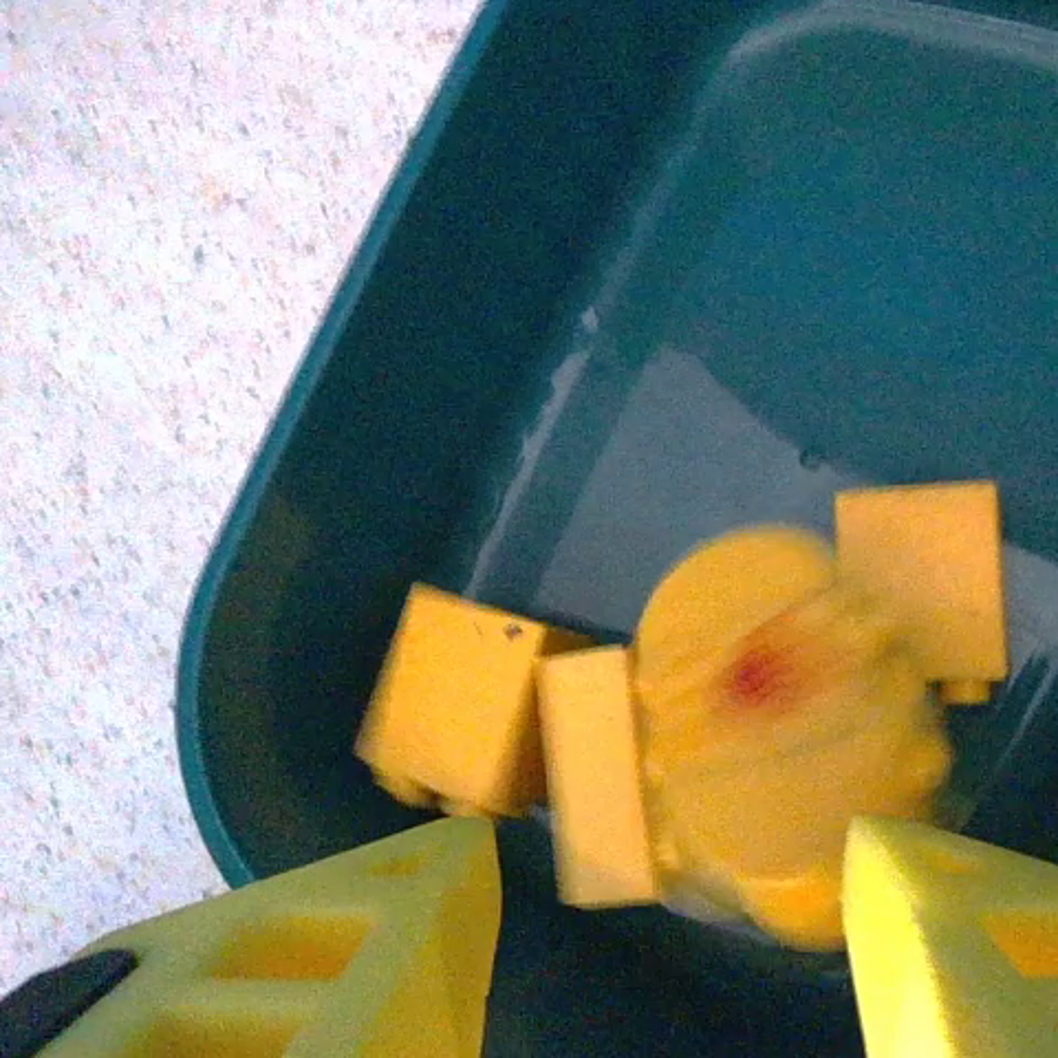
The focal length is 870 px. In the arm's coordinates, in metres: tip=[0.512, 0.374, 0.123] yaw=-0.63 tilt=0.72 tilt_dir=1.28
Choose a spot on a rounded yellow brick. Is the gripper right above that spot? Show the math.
Rounded yellow brick: at (772, 728)
Where the gripper would land: (759, 808)
Gap right in the picture ≈ 0.002 m
Gap up in the picture ≈ 0.014 m
Picture right, in the arm's axes = (cos(yaw), sin(yaw)) = (cos(-0.63), sin(-0.63)) = (0.808, -0.589)
Picture up, in the arm's axes = (-sin(yaw), cos(yaw)) = (0.589, 0.808)
Move = gap right × picture right + gap up × picture up = 0.002 × (0.808, -0.589) + 0.014 × (0.589, 0.808) = (0.010, 0.010) m
Goal = tip + move = (0.512, 0.374) + (0.010, 0.010) = (0.522, 0.384) m
Length of the move = √(0.010² + 0.010²) = 0.014 m
Lined up (within 0.02 m)? 0.014 < 0.02, so yes
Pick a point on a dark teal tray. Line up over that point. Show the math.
Dark teal tray: at (389, 375)
Where the gripper would land: (759, 808)
Gap right in the picture ≈ -0.071 m
Gap up in the picture ≈ 0.084 m
Picture right, in the arm's axes = (cos(yaw), sin(yaw)) = (cos(-0.63), sin(-0.63)) = (0.808, -0.589)
Picture up, in the arm's axes = (-sin(yaw), cos(yaw)) = (0.589, 0.808)
Move = gap right × picture right + gap up × picture up = -0.071 × (0.808, -0.589) + 0.084 × (0.589, 0.808) = (-0.008, 0.110) m
Goal = tip + move = (0.512, 0.374) + (-0.008, 0.110) = (0.504, 0.484) m
Length of the move = √((-0.008)² + 0.110²) = 0.110 m
Already lined up (within 0.02 m)? 0.110 ≥ 0.02, so no
